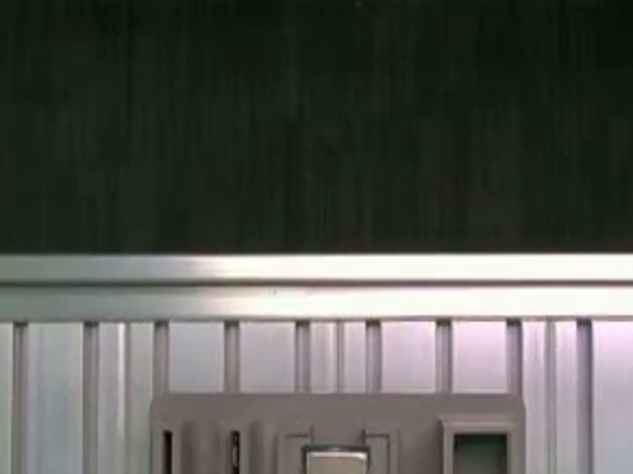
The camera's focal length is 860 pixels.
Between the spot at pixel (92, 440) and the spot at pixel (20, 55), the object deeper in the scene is the spot at pixel (20, 55).
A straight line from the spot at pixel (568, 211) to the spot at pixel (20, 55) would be 0.86 m long.
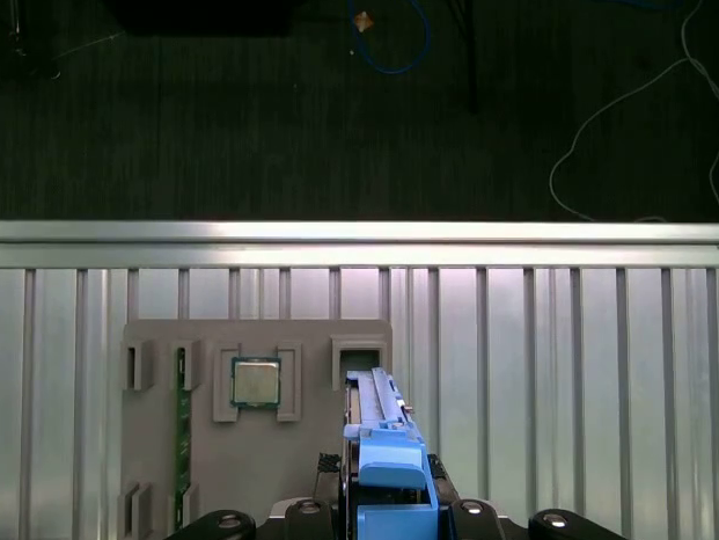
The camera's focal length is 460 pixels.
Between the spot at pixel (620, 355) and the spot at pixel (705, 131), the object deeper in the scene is the spot at pixel (705, 131).
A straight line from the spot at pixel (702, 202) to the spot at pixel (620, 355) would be 1.18 m long.
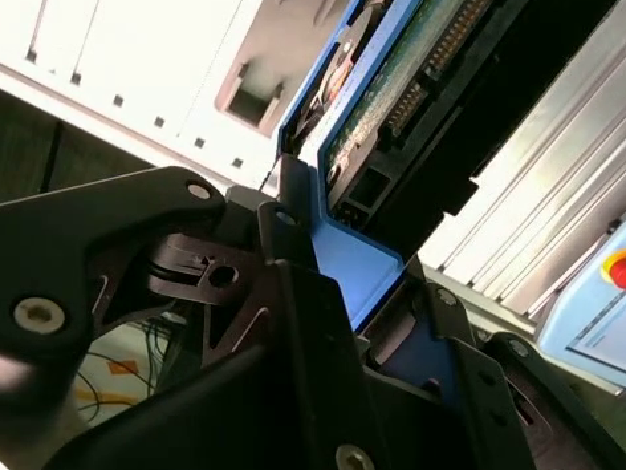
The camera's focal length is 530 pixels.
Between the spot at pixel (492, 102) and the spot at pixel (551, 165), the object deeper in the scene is the spot at pixel (551, 165).
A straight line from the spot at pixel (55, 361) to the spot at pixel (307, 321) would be 0.04 m long.
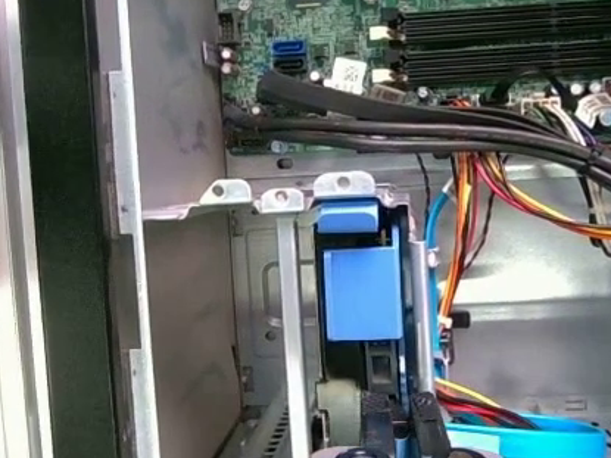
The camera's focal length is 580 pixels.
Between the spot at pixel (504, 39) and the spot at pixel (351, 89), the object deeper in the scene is the spot at pixel (504, 39).
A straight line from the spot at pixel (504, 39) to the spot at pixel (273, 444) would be 0.22 m long.
